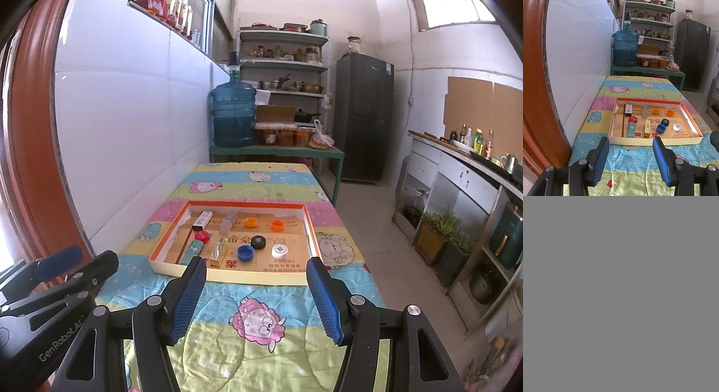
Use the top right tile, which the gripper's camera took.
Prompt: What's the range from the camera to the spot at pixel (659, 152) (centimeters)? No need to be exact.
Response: 9cm

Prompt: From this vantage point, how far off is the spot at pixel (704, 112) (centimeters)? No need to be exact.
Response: 138cm

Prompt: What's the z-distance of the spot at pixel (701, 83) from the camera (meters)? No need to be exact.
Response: 2.07m

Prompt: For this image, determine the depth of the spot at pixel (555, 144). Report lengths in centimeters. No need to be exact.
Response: 22cm

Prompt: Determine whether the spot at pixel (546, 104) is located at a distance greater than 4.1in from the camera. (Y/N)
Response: Y

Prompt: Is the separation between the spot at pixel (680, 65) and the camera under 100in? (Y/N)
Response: Y

